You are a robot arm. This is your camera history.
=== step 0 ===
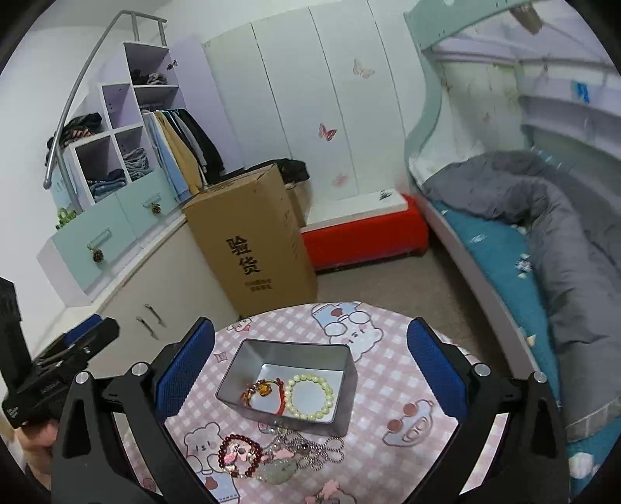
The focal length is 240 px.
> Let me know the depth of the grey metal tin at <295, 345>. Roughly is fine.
approximately 0.27 m
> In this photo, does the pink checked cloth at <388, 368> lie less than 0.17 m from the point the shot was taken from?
no
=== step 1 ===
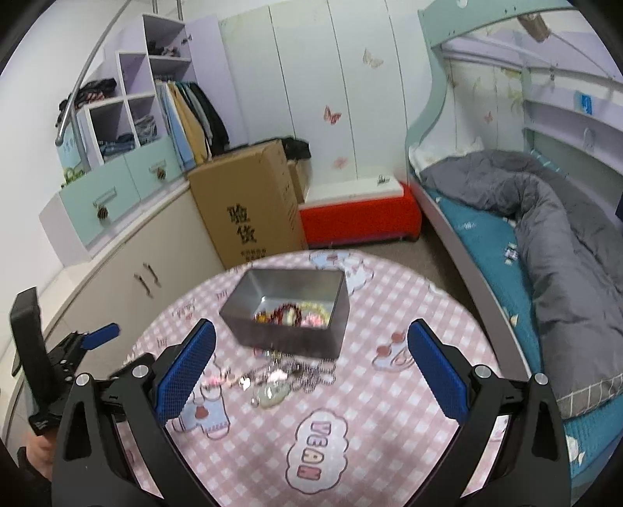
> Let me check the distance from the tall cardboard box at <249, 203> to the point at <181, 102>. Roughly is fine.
approximately 0.76 m
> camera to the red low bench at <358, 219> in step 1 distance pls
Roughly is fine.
approximately 1.49 m
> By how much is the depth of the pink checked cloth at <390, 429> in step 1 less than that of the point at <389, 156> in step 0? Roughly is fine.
1.31 m
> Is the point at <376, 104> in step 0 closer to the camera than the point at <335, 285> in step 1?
no
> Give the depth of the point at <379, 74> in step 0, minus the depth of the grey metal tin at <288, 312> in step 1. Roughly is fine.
0.85 m
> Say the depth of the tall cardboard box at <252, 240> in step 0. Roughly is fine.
approximately 1.09 m
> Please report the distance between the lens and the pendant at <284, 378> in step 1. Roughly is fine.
approximately 0.26 m
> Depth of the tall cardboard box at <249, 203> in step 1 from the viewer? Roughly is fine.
approximately 1.10 m
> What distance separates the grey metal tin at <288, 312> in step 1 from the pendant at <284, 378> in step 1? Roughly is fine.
approximately 0.10 m
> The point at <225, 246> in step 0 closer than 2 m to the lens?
yes
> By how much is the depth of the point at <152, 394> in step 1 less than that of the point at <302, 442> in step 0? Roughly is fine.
0.16 m
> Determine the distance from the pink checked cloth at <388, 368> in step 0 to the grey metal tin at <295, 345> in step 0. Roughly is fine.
approximately 0.12 m
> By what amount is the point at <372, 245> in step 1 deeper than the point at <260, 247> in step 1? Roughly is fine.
approximately 0.40 m
